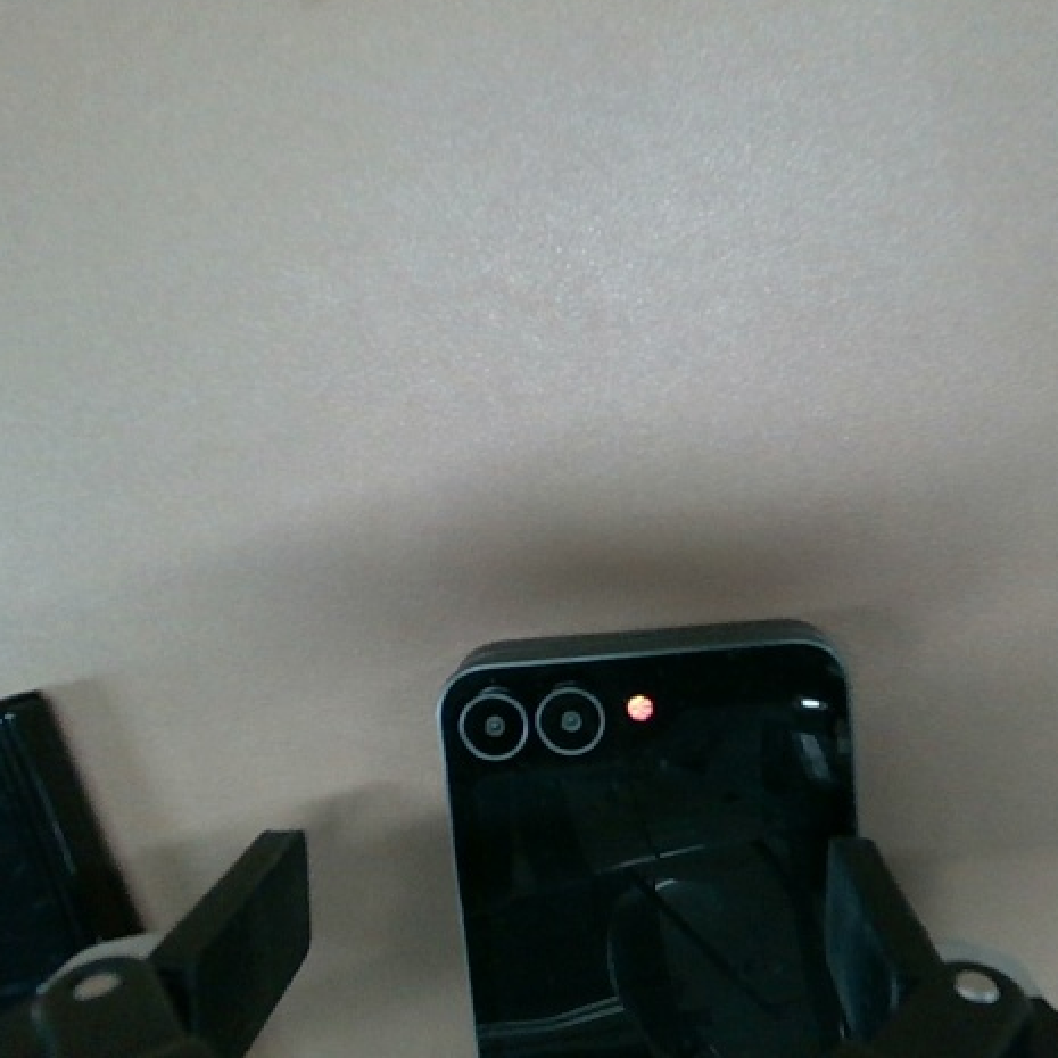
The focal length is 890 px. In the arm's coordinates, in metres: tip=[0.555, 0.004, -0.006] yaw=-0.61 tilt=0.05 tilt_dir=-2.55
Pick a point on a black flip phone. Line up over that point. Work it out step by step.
Black flip phone: pixel (654, 856)
Where the gripper would land: (570, 855)
Gap right in the image: about 0.015 m
Gap up in the image: about 0.006 m
Image right, in the arm's axes = (cos(yaw), sin(yaw)) = (cos(-0.61), sin(-0.61)) = (0.820, -0.573)
Image up, in the arm's axes = (-sin(yaw), cos(yaw)) = (0.573, 0.820)
Move = gap right * image right + gap up * image up = 0.015 * (0.820, -0.573) + 0.006 * (0.573, 0.820) = (0.016, -0.004) m
Goal = tip + move = (0.555, 0.004) + (0.016, -0.004) = (0.571, 0.000) m
Length of the move = sqrt(0.016^2 + (-0.004)^2) = 0.016 m
Lined up before the move (within 0.02 m)? 0.016 < 0.02, so yes
